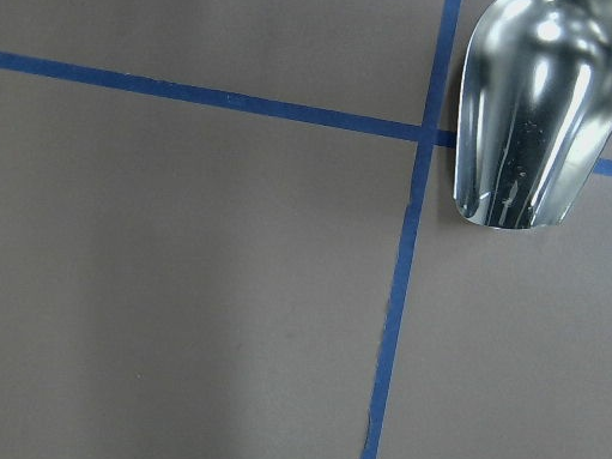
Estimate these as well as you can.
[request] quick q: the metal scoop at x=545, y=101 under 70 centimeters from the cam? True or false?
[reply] true
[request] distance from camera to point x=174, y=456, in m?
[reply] Roughly 0.359 meters from the viewpoint.
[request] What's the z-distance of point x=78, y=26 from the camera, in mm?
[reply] Point x=78, y=26 sits about 332 millimeters away.
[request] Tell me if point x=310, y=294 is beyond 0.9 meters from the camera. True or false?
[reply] false
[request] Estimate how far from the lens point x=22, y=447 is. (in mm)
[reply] I'd say 355 millimeters.
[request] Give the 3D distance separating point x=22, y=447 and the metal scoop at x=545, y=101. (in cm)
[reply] About 38.4 centimeters, straight-line.
